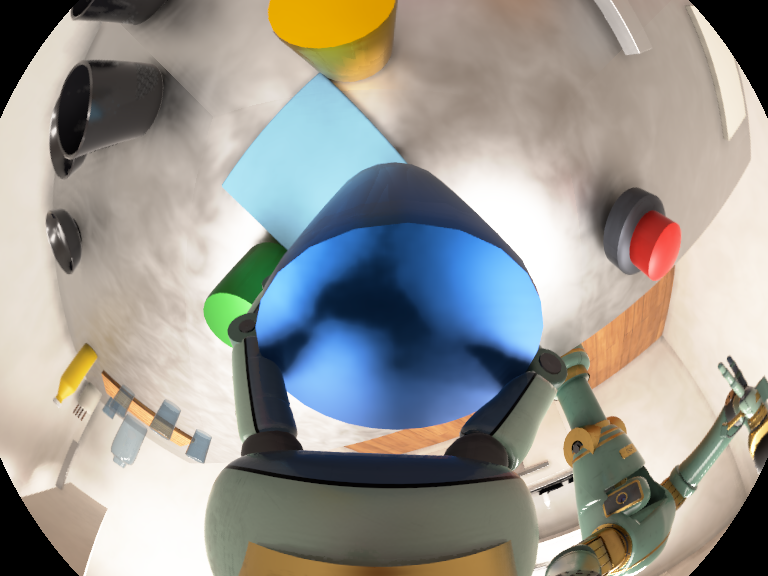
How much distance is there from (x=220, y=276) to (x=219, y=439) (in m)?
0.70

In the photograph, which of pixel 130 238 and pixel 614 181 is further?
pixel 130 238

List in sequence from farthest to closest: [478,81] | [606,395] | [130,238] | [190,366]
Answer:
[606,395], [190,366], [130,238], [478,81]

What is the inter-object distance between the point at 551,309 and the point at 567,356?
14.18 inches

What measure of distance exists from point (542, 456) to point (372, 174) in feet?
9.41

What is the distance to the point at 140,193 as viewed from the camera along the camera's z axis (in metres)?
0.18

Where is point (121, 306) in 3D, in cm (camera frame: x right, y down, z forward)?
(-47.9, 3.4, 28.2)

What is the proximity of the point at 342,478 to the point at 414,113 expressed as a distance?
0.704 feet

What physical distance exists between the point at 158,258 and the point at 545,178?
1.468 ft

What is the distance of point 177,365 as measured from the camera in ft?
1.18

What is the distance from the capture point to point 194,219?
0.21 m

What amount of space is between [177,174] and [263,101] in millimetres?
121

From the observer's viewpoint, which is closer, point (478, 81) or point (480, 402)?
point (480, 402)

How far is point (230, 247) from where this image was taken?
22.9cm

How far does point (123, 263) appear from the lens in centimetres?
23.3

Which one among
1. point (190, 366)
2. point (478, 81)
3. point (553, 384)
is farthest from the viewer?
point (190, 366)

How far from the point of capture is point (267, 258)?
0.20 meters

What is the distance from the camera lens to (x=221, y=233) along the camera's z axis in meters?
0.22

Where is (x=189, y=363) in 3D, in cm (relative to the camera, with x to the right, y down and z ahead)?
(-35.5, 13.8, 35.2)

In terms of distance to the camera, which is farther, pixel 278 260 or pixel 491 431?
pixel 278 260

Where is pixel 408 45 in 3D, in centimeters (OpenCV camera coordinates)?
(1.9, -18.7, 13.0)

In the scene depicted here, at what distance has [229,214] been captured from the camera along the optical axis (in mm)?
209

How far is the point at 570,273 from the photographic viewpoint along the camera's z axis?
24.5 centimetres
